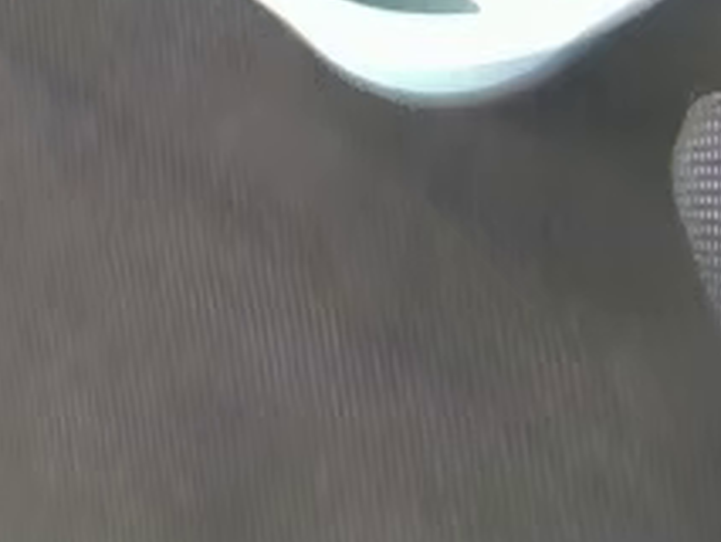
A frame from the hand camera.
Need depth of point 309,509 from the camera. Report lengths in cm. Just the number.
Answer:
22.4
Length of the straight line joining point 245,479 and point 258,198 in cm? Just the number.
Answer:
5.7
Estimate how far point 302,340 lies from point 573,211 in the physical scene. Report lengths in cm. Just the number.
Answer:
5.8
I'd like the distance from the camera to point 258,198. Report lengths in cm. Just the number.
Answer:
22.1
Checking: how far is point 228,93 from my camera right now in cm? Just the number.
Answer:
22.1
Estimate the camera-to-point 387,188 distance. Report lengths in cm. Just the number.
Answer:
22.0
